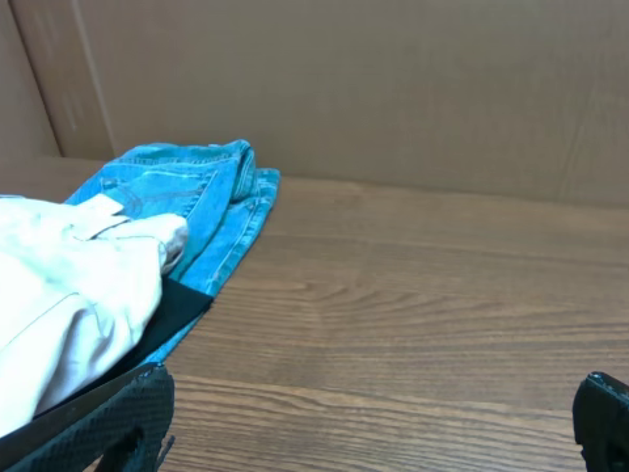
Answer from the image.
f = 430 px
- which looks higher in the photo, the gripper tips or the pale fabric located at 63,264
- The pale fabric located at 63,264 is higher in the photo.
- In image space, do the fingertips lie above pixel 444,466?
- Yes.
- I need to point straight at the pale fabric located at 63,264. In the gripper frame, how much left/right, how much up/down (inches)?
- Move 9.6 inches to the left and 3.6 inches down.
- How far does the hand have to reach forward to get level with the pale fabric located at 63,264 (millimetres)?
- 214 millimetres from the fingertips.
